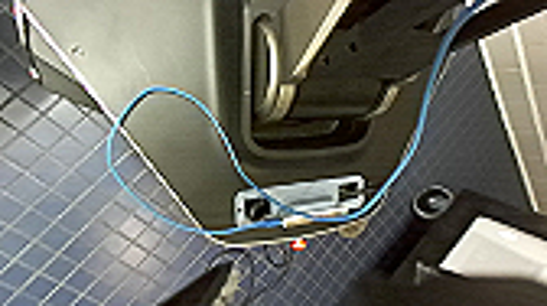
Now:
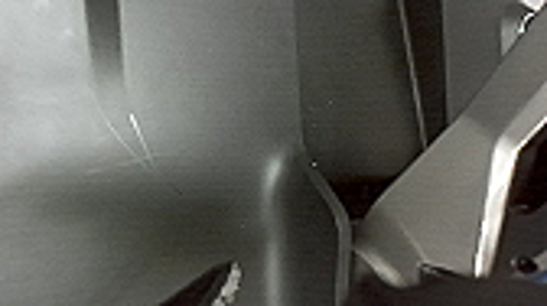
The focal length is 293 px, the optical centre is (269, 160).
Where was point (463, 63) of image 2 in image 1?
out of view
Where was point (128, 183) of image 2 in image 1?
out of view
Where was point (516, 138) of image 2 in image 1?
out of view
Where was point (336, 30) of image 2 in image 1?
out of view
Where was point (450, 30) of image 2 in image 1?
out of view
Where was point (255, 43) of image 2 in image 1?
out of view
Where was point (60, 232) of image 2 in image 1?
out of view
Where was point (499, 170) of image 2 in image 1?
out of view
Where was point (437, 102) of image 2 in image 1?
out of view
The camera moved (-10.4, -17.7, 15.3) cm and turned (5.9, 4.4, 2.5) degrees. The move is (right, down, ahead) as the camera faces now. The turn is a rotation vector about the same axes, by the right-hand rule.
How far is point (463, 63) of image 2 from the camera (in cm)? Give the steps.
Match in image 1: out of view, so can't triangulate
Depth by eye ≈ 32.6 cm
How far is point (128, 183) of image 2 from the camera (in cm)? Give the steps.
Match in image 1: out of view, so can't triangulate
Depth by eye ≈ 16.9 cm
